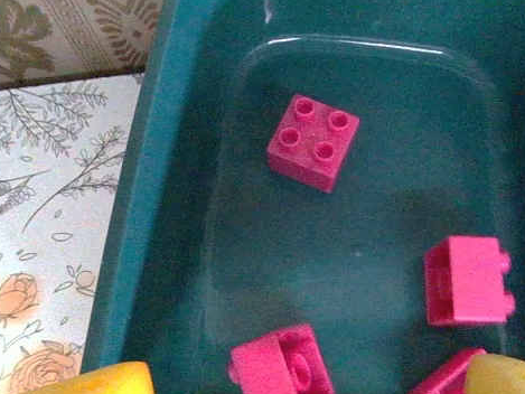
> Which of the two gets the smaller horizontal pixel coordinate, the magenta pink lego at pixel (x=308, y=148) or the pink brick at pixel (x=467, y=265)?
a: the pink brick
b: the magenta pink lego
b
> If you number the objects in this photo along a horizontal line so that the magenta pink lego at pixel (x=308, y=148) gets a smaller number than the pink brick at pixel (x=467, y=265), do you start counting from the left or right?
a: left
b: right
a
> Would pulling the teal tray at pixel (x=474, y=64) to the right bring it closer to the centre of the photo?
a: no
b: yes
a
> Treated as a south-up map, would the pink brick at pixel (x=467, y=265) lie to the south of the magenta pink lego at pixel (x=308, y=148)?
a: yes
b: no
b
